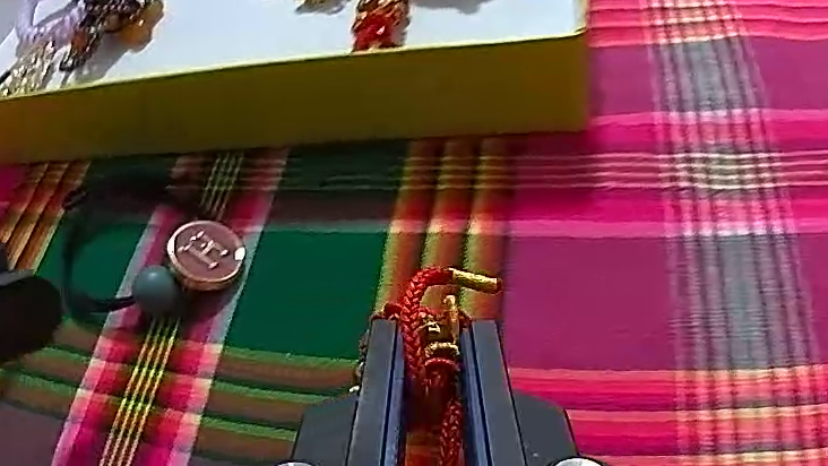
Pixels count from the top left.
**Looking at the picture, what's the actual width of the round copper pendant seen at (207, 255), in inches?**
Looks like 0.8 in.

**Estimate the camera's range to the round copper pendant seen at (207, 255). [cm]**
17.4 cm or so.

